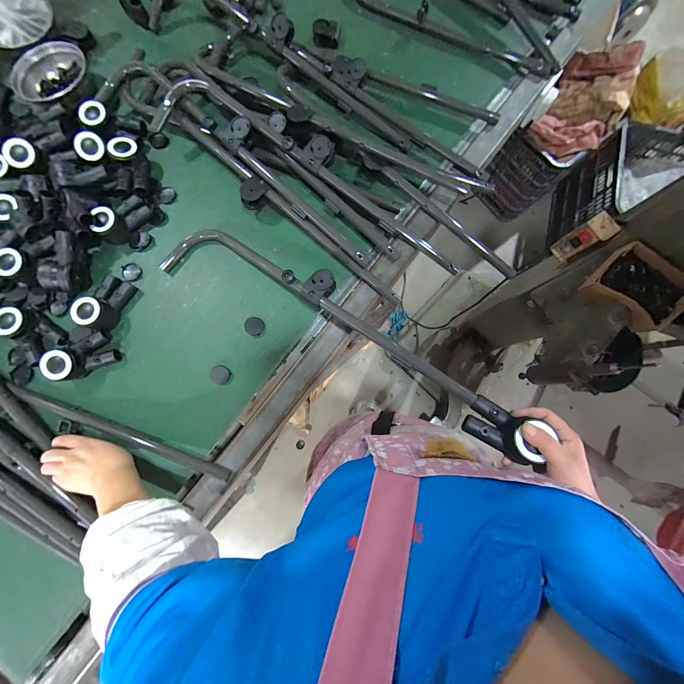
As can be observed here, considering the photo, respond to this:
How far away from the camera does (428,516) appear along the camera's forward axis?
213 mm

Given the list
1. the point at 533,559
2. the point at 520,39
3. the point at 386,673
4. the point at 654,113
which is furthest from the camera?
the point at 654,113

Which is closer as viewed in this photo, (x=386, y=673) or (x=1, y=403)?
(x=386, y=673)

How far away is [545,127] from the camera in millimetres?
1098

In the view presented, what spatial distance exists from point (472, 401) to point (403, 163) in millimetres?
495

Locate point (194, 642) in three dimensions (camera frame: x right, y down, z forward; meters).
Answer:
(-0.101, 0.206, 0.205)

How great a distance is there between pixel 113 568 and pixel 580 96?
179.9 cm

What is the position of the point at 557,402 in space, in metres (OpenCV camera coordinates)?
(1.009, 0.282, 1.399)

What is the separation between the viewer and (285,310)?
1.867ft

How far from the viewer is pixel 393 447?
29.7 cm

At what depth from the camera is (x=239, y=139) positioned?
56.0 centimetres

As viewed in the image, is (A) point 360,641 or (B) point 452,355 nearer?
(A) point 360,641

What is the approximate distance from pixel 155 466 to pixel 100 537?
7.39 inches

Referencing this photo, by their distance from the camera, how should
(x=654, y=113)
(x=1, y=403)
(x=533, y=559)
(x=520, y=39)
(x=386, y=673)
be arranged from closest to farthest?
(x=386, y=673), (x=533, y=559), (x=1, y=403), (x=520, y=39), (x=654, y=113)

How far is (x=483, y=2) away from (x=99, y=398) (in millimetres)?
1193

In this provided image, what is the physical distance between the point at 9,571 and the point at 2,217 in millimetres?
623

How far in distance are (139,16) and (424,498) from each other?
42.26 inches

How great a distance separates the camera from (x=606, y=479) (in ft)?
4.600

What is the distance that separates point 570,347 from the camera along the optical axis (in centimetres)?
50.1

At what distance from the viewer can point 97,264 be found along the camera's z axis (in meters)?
0.591

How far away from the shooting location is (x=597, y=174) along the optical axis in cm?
128.5

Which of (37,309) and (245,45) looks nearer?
(37,309)

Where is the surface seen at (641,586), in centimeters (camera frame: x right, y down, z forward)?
(19.0, 15.5, 18.9)
